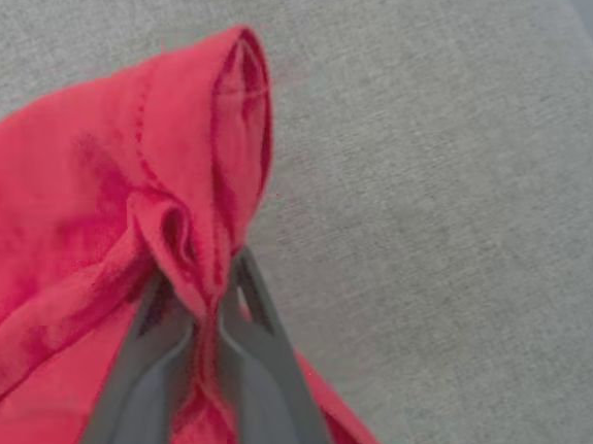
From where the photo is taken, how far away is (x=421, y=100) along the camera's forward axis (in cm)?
18.5

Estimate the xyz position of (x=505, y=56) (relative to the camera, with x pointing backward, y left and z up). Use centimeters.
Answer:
(-19.4, -7.4, 6.0)

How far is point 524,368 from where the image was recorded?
0.18 metres

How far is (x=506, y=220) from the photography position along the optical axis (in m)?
0.19

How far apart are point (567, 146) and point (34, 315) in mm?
184

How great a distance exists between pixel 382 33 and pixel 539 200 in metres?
0.08

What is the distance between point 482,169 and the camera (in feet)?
0.61

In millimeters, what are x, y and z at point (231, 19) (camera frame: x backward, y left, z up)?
(-175, 23, 72)

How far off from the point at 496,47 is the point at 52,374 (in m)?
0.18

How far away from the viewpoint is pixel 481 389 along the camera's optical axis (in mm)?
181

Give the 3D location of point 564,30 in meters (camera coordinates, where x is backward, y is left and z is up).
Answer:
(-0.206, -0.100, 0.073)

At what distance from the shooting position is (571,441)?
0.19 meters

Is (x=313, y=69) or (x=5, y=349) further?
(x=313, y=69)

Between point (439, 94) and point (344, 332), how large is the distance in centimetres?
8.8

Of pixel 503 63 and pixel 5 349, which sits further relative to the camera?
pixel 503 63

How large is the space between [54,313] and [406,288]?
0.360 ft

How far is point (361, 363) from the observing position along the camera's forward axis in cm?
17.2

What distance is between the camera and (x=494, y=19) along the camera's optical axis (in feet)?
0.64

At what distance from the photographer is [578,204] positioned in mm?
196

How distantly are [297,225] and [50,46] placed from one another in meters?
0.11

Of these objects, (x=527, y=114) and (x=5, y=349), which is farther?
(x=527, y=114)
